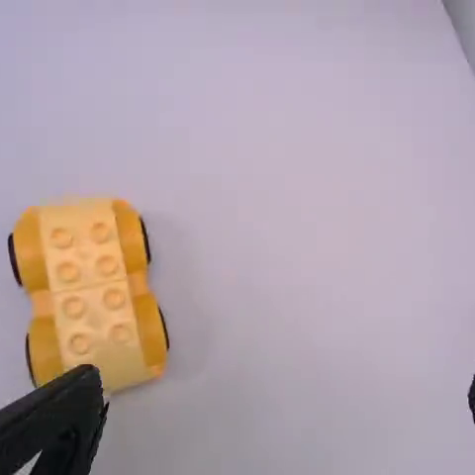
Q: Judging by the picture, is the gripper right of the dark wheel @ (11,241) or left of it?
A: right
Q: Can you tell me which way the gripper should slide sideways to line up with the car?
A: left
